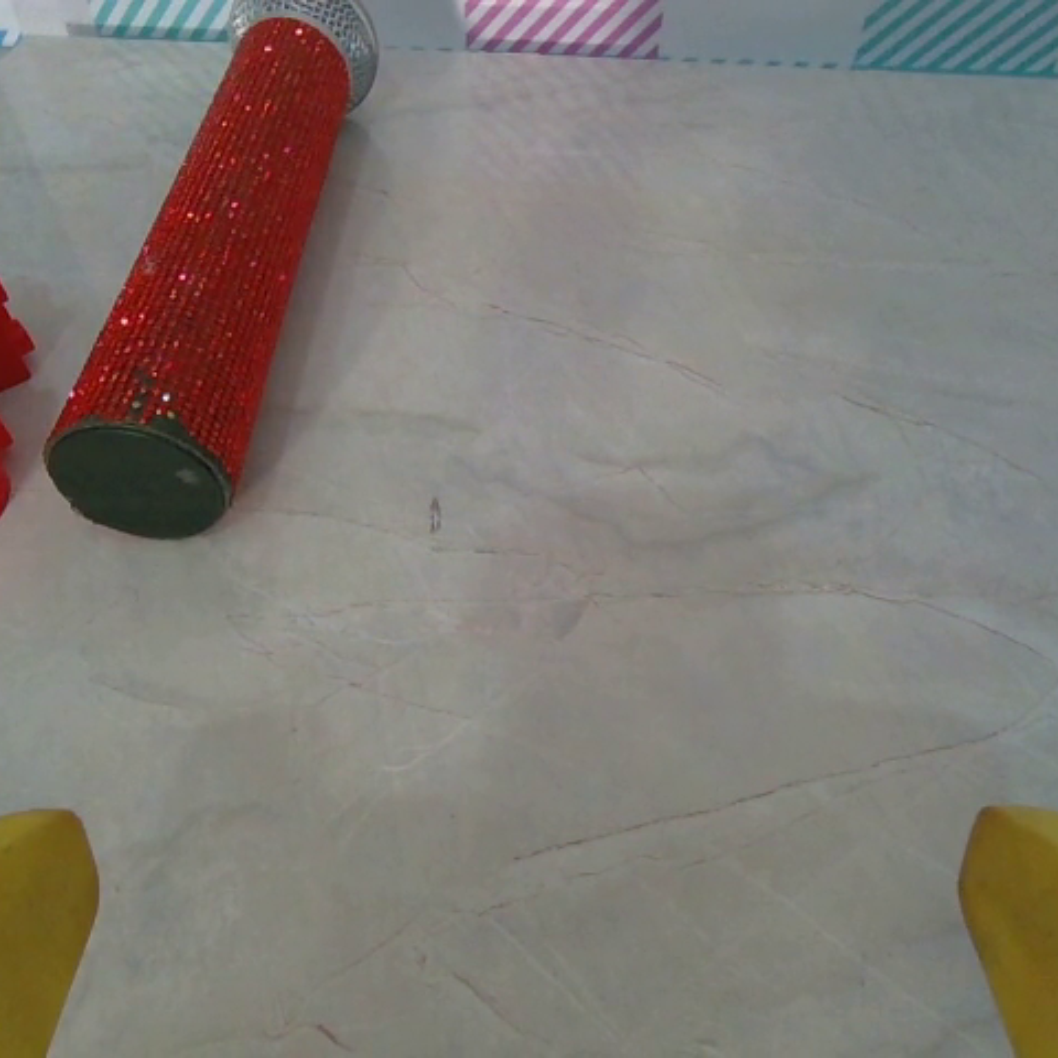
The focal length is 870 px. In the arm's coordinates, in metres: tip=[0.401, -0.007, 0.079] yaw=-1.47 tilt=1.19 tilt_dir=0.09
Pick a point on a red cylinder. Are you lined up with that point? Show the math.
Red cylinder: at (214, 278)
Going straight down, the gripper lands at: (515, 1005)
Error right in the image ~ -0.071 m
Error up in the image ~ 0.145 m
Image right, in the arm's axes = (cos(yaw), sin(yaw)) = (cos(-1.47), sin(-1.47)) = (0.101, -0.995)
Image up, in the arm's axes = (-sin(yaw), cos(yaw)) = (0.995, 0.101)
Move = error right * image right + error up * image up = -0.071 * (0.101, -0.995) + 0.145 * (0.995, 0.101) = (0.137, 0.085) m
Target = tip + move = (0.401, -0.007) + (0.137, 0.085) = (0.538, 0.078) m
Distance to move = sqrt(0.137**2 + 0.085**2) = 0.161 m
Lined up (within 0.02 m)? 0.161 >= 0.02, so no
